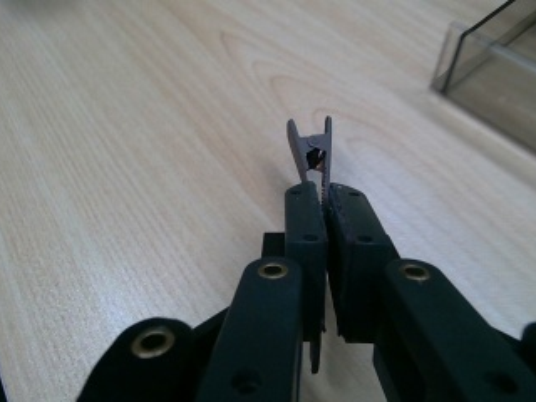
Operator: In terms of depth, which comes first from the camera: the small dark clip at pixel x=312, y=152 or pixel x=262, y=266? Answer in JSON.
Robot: {"answer": "pixel x=262, y=266"}
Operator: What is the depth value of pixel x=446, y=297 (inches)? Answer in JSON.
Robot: {"answer_in": 2.4}
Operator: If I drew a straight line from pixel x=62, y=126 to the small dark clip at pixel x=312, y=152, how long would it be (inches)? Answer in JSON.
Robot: {"answer_in": 4.7}
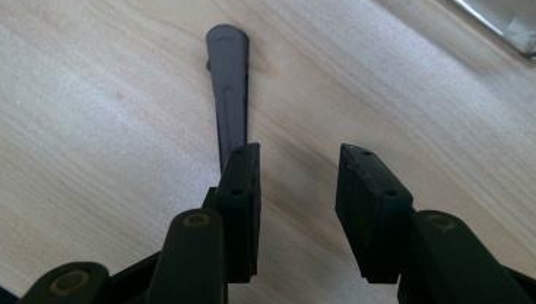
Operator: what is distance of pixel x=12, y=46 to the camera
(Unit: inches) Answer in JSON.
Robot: {"answer_in": 4.6}
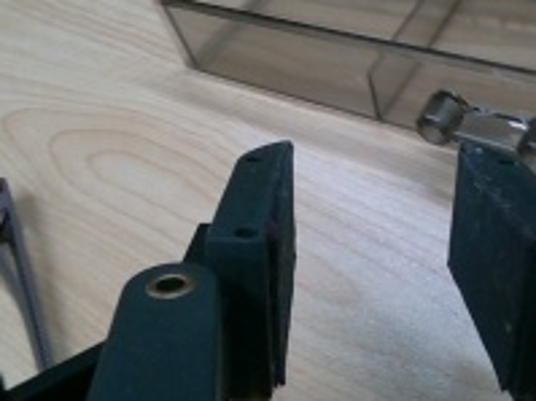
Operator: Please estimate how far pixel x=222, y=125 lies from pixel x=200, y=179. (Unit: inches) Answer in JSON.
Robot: {"answer_in": 0.8}
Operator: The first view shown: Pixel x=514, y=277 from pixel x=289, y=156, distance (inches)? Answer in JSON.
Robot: {"answer_in": 3.4}
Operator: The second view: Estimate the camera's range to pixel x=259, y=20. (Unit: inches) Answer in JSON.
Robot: {"answer_in": 4.4}
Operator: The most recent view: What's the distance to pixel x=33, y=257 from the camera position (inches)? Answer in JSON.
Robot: {"answer_in": 6.8}
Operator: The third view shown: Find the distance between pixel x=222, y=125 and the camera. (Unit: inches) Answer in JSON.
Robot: {"answer_in": 7.3}
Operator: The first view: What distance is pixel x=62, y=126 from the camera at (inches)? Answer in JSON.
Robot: {"answer_in": 6.5}
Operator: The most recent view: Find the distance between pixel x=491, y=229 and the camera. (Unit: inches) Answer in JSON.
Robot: {"answer_in": 3.1}
